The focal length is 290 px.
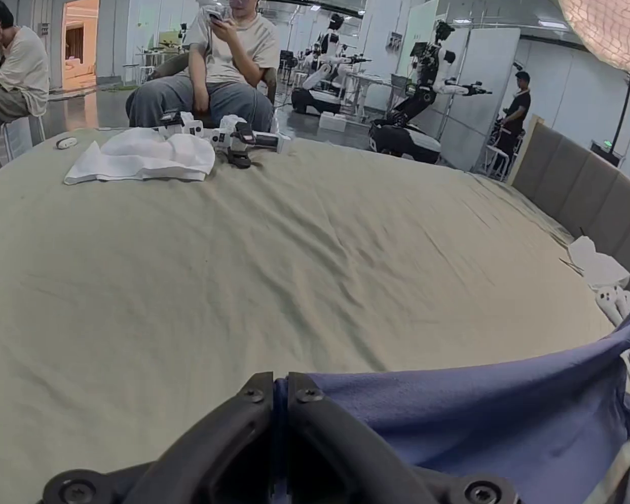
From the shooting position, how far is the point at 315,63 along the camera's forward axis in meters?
3.627

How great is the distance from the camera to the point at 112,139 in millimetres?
559

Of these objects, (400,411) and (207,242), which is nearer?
(400,411)

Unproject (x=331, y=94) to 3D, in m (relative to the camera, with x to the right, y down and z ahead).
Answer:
(0.293, -2.298, 3.803)

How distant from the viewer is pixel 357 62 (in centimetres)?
347.4

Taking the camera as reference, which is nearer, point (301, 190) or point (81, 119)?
point (301, 190)

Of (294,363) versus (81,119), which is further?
(81,119)

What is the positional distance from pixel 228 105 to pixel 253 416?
3.872 feet

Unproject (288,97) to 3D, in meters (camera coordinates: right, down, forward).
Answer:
(-0.392, -2.615, 4.407)

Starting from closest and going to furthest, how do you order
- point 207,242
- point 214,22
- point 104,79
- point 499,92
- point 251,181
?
point 207,242
point 251,181
point 214,22
point 499,92
point 104,79

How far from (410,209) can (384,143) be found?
7.271 feet

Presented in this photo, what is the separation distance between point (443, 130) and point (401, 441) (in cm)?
396.5

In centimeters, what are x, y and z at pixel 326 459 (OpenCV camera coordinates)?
(0.5, 5.7, 6.6)

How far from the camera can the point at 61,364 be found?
0.193 metres

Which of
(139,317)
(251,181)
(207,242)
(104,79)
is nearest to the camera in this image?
(139,317)

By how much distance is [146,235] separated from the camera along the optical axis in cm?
37.8

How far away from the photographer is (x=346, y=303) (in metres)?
0.363

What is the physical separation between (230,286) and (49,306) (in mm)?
233

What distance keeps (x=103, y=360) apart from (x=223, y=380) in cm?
12.4

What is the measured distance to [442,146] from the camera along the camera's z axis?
334.7cm

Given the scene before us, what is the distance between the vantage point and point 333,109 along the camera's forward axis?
367.7 centimetres

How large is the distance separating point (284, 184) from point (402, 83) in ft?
10.990

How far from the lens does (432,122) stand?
140.73 inches
